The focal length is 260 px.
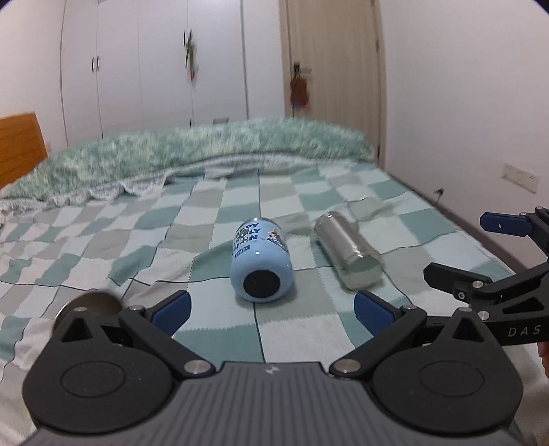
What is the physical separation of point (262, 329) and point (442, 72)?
6.343ft

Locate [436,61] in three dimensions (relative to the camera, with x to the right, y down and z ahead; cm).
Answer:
(115.4, -119.4, 125.1)

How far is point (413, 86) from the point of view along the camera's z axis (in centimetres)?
159.5

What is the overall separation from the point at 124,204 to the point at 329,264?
2.123 feet

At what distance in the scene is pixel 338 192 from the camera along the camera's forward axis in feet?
2.111

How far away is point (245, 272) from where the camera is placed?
1.022ft

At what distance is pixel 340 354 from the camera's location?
0.247 m

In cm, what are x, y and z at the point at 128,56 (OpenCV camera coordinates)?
(-121.4, -144.4, 152.1)

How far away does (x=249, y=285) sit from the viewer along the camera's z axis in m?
0.318

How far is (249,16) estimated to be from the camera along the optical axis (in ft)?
5.043

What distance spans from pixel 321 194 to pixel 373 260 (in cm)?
34.8

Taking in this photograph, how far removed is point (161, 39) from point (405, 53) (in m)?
2.003

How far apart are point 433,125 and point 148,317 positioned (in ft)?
6.672

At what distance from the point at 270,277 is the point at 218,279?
105 mm

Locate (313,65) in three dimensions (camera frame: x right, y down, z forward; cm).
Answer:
(32.4, -135.3, 178.7)

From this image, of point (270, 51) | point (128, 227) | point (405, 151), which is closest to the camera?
point (128, 227)

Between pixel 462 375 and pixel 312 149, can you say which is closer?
pixel 462 375

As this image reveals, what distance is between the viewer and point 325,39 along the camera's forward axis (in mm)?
1689

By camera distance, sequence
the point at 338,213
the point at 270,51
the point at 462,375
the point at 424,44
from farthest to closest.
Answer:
the point at 270,51, the point at 424,44, the point at 338,213, the point at 462,375

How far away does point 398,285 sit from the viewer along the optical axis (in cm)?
33.4

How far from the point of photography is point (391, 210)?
1.718ft

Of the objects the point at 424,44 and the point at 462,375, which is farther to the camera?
the point at 424,44
